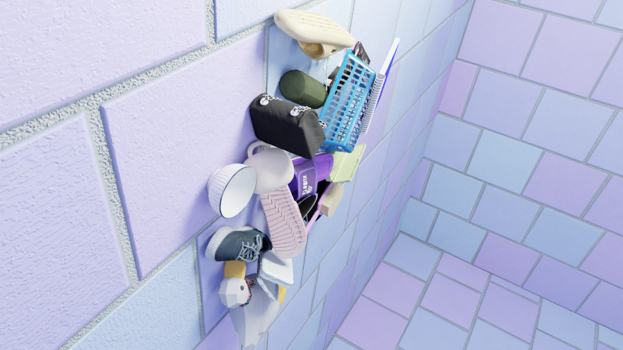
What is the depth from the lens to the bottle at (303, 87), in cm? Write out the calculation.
Opposite edges: (280, 79), (326, 98)
Actual size across the view ≈ 12.2 cm
Apparent size = √((326 − 280)² + (98 − 79)²) = 50 px
Focal length ≈ 450 px
Depth = focal length × actual size ÷ apparent size = 450 × 12.2 ÷ 50 = 109.8 cm
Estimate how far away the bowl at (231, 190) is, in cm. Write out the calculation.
Opposite edges: (231, 163), (231, 217)
Actual size across the view ≈ 11.2 cm
Apparent size = 217 − 163 = 54 px
Depth = focal length × actual size ÷ apparent size = 450 × 11.2 ÷ 54 = 93.3 cm
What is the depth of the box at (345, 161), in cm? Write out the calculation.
Opposite edges: (326, 179), (365, 145)
Actual size across the view ≈ 17.1 cm
Apparent size = √((365 − 326)² + (179 − 145)²) = 52 px
Depth = focal length × actual size ÷ apparent size = 450 × 17.1 ÷ 52 = 148.0 cm
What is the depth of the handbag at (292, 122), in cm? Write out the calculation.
Opposite edges: (249, 109), (325, 139)
Actual size across the view ≈ 17.7 cm
Apparent size = √((325 − 249)² + (139 − 109)²) = 82 px
Depth = focal length × actual size ÷ apparent size = 450 × 17.7 ÷ 82 = 97.1 cm
